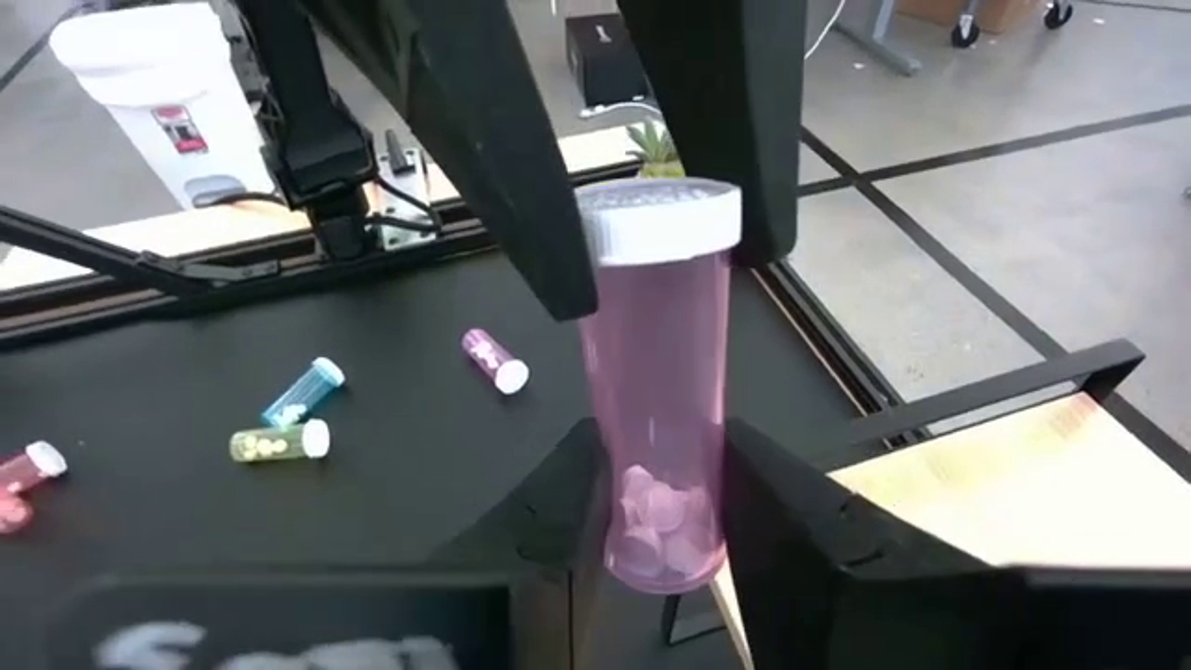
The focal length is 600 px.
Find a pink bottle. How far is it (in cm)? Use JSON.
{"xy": [655, 373], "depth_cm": 8.4}
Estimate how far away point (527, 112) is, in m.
0.069
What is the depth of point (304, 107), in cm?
45.3
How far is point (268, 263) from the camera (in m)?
0.563
